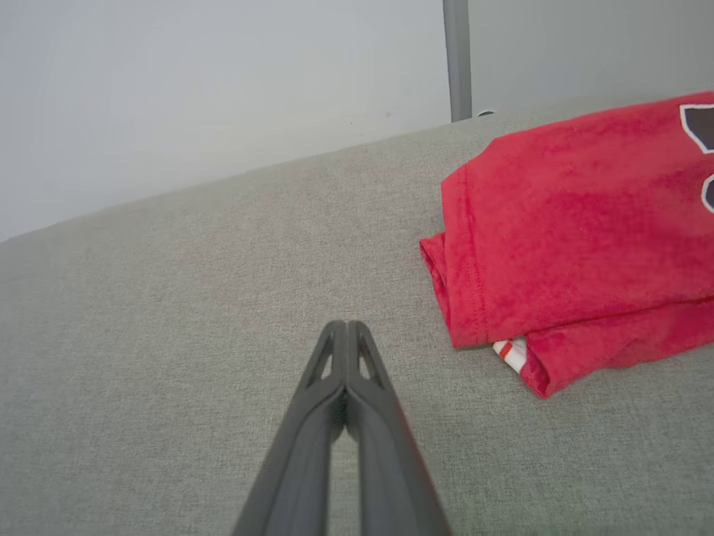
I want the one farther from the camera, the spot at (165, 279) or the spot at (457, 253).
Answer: the spot at (165, 279)
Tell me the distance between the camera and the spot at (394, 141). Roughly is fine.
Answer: 17 in
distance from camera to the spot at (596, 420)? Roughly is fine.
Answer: 7 in
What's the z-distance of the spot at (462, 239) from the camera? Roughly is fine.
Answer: 9 in
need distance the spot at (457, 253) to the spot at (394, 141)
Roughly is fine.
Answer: 9 in
